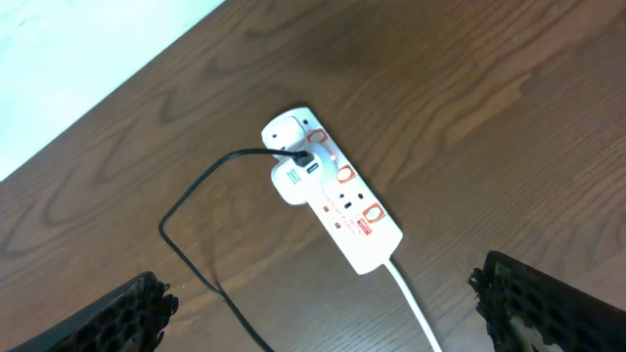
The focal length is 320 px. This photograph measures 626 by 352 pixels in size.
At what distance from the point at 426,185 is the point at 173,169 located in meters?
0.330

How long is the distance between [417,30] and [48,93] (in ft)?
1.629

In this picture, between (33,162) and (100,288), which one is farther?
(33,162)

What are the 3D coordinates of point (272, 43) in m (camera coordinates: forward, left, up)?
(0.429, 0.051, 0.177)

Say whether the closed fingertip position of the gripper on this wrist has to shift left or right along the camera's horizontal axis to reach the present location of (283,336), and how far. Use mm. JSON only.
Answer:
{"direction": "left", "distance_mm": 32}

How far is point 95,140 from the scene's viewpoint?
471mm

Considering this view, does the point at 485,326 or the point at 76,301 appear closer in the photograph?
the point at 485,326

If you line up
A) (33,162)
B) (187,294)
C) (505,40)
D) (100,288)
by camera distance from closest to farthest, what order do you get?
(505,40), (187,294), (100,288), (33,162)

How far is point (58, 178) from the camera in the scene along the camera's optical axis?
0.477 meters

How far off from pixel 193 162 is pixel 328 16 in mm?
265

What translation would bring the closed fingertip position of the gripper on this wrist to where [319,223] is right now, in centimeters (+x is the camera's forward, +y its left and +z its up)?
(28.7, -1.1, -2.4)

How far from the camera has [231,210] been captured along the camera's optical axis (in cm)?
40.9

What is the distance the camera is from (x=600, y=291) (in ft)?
1.023

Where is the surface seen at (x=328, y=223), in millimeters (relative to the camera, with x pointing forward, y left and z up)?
(353, -20, -54)

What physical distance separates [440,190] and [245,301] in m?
0.267

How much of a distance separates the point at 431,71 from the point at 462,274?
23.4cm

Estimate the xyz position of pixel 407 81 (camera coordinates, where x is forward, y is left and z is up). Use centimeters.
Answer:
(38.3, -11.7, 11.2)

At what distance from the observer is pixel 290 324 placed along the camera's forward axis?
0.374 metres

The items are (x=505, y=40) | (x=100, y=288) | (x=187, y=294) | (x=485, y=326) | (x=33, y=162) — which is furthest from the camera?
(x=33, y=162)

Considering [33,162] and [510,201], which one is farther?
[33,162]

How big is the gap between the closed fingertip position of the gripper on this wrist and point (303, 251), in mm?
293

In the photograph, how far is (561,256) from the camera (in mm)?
323

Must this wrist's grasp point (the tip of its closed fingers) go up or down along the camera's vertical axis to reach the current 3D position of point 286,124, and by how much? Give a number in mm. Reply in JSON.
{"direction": "up", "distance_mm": 93}

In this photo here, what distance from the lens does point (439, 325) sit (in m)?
0.339

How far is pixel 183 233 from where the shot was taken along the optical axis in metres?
0.420

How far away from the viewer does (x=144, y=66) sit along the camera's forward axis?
47.0 cm

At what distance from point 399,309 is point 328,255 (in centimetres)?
9.8
